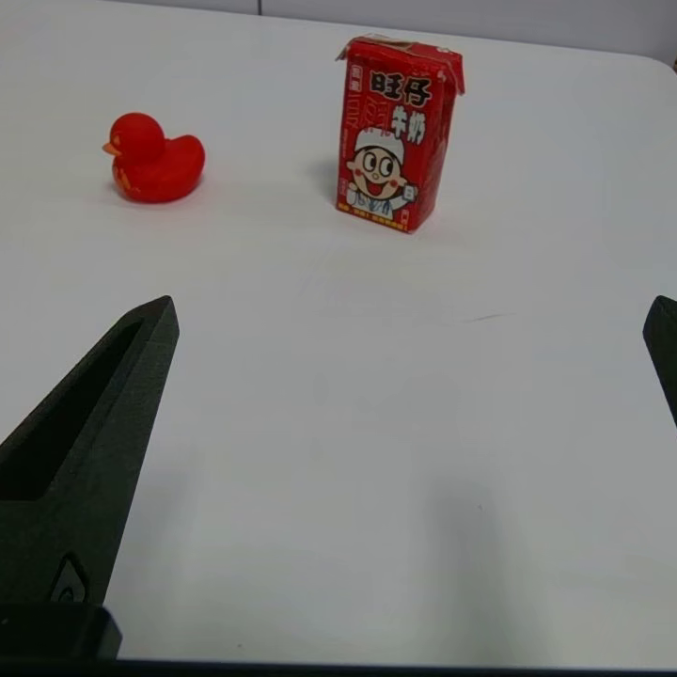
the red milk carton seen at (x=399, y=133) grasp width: 2.2 inches
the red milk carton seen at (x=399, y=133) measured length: 3.6 inches
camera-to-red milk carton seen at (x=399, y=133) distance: 12.0 inches
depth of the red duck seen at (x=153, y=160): 12.9 inches
